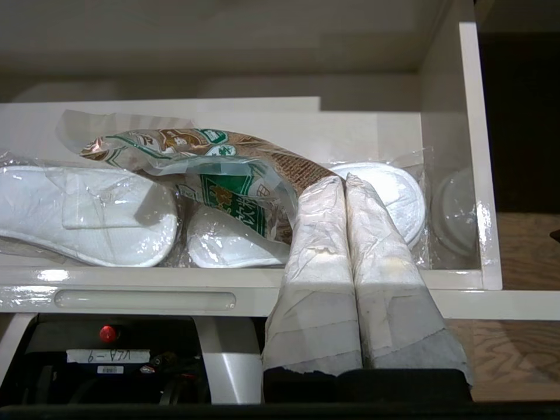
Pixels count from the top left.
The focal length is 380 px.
- Going by depth from the camera, is the bag at <216, 169> the nearer one relative to the spot at <514, 132>?
- Yep
- which is deeper the spot at <278, 23> or the spot at <202, 94>
Reply in plain English.
- The spot at <202, 94>, by depth.
- In this photo, does the spot at <414, 242> lie less than 20cm from the point the shot was taken from?
- Nope
